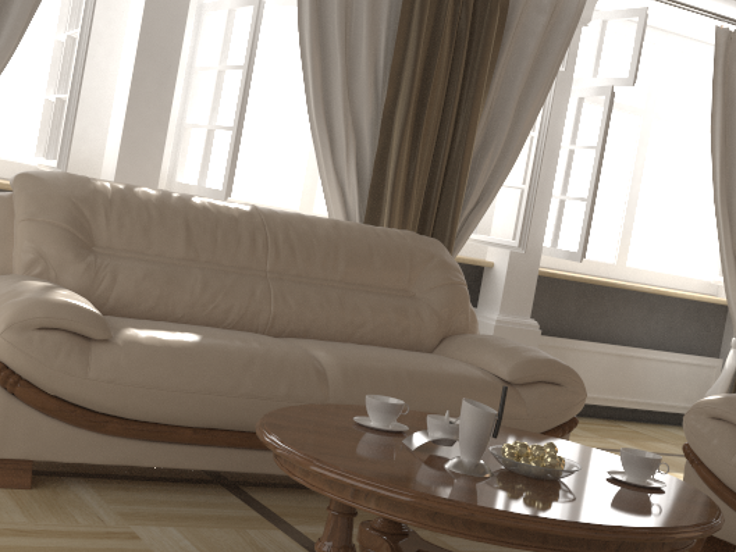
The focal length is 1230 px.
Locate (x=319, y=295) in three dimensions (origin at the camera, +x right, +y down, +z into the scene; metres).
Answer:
(-0.18, 0.07, 4.48)

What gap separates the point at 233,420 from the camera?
148 inches

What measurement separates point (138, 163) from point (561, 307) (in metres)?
2.75

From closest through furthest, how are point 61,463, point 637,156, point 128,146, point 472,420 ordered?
point 472,420 < point 61,463 < point 128,146 < point 637,156

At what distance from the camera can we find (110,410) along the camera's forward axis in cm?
359

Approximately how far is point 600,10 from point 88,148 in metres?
3.09

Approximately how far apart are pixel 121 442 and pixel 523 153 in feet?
10.7

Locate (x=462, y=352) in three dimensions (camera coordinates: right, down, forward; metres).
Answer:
(0.35, 0.28, 4.58)

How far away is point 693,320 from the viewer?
7.48 metres

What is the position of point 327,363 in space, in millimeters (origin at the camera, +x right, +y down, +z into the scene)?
(-130, 281, 3982)

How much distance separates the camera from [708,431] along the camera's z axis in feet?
13.8

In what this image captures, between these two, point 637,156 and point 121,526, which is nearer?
point 121,526

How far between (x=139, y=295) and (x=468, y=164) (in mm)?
1982

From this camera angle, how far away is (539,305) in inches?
272

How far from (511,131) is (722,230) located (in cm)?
144

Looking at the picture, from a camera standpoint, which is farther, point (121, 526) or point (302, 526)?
point (302, 526)

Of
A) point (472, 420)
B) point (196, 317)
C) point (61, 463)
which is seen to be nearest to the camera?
point (472, 420)

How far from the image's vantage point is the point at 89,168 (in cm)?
559

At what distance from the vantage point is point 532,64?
5.78 metres

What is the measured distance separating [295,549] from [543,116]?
328cm

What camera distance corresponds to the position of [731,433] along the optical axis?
414 centimetres

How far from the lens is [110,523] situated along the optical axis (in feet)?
11.0

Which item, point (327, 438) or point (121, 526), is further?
point (121, 526)
